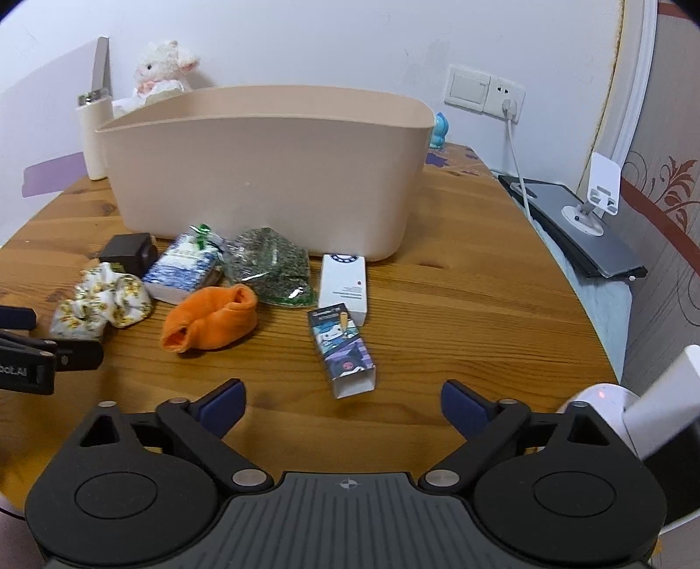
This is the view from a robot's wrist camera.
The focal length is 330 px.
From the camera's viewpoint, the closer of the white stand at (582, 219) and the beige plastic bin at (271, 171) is the beige plastic bin.
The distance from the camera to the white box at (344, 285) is 0.227 metres.
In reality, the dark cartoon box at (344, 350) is 0.025 metres wide.
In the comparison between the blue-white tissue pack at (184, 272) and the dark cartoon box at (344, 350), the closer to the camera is the dark cartoon box.
